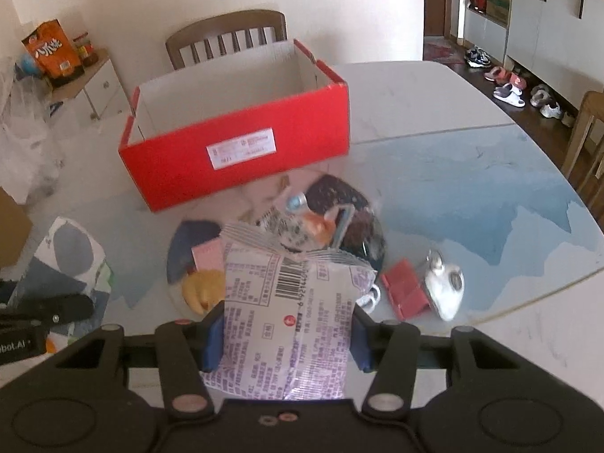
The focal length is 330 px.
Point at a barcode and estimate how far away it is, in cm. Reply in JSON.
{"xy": [290, 278], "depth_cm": 13.0}
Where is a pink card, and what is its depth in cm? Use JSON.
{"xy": [208, 254], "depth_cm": 35.4}
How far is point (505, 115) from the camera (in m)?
0.468
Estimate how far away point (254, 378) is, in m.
0.116
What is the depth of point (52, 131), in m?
0.597
